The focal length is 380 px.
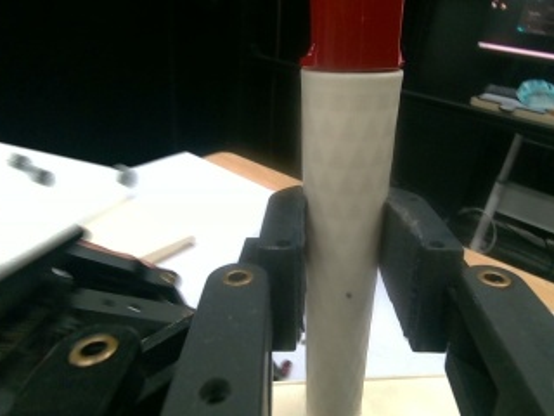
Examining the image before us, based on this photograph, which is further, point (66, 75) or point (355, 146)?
point (66, 75)

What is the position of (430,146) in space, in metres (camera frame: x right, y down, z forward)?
(0.742, -0.298, 1.754)

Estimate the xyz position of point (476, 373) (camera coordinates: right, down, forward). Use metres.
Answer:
(0.036, 0.030, 0.064)

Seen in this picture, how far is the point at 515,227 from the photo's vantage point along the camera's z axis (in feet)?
5.168

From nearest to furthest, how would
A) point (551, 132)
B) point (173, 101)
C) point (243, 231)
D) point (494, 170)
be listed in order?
point (243, 231) → point (551, 132) → point (173, 101) → point (494, 170)

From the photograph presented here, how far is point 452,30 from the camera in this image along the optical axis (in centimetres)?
149.3

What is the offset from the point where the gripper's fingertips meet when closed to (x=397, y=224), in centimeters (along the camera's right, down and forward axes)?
(0.9, -0.3, -2.5)

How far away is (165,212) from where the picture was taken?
523mm

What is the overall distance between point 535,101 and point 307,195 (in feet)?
4.322

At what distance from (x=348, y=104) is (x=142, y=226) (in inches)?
17.58

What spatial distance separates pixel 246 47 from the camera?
146.4cm

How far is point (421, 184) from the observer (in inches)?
72.40

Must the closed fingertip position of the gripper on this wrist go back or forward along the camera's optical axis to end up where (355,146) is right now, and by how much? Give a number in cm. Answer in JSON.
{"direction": "back", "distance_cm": 2.7}

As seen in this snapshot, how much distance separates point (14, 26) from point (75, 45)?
5.12 inches

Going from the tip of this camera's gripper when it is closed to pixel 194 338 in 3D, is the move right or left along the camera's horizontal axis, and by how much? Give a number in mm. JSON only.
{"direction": "left", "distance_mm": 32}

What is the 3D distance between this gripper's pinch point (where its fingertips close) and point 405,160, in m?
1.886

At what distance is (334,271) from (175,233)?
0.407 metres

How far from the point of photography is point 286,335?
0.081m

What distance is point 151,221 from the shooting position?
49.9 cm

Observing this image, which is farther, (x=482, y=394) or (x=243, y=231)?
(x=243, y=231)

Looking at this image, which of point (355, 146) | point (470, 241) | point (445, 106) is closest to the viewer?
point (355, 146)

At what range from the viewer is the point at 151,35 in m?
1.141

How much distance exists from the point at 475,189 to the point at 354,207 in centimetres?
180.4

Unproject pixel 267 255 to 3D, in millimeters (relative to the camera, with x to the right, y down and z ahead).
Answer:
(-2, 10, 78)

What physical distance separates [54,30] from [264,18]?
0.770m

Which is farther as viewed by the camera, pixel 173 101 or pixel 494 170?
pixel 494 170

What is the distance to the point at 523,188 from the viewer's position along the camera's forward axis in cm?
149.2
